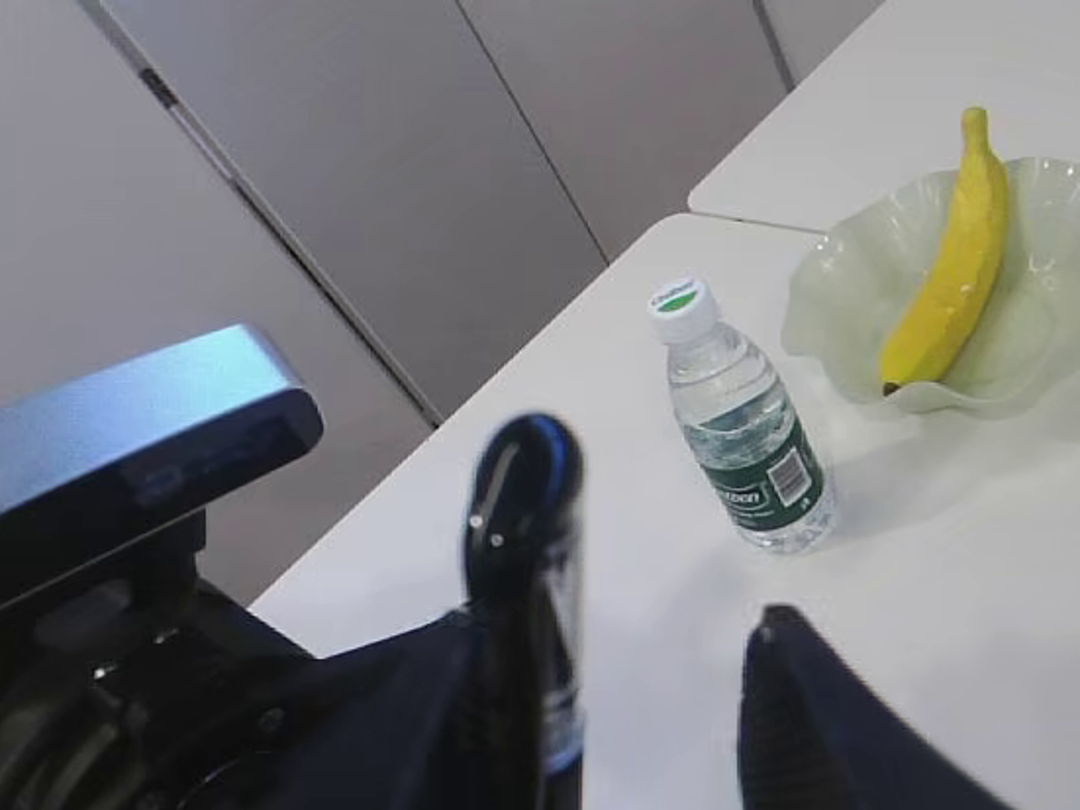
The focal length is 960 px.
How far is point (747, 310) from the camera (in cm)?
74.8
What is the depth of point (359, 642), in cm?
68.9
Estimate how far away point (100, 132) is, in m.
1.05
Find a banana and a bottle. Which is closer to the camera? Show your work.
Banana: pixel (935, 328), depth ≈ 58.0 cm
Bottle: pixel (739, 422), depth ≈ 49.7 cm
Depths: 49.7 < 58.0
Closer: bottle
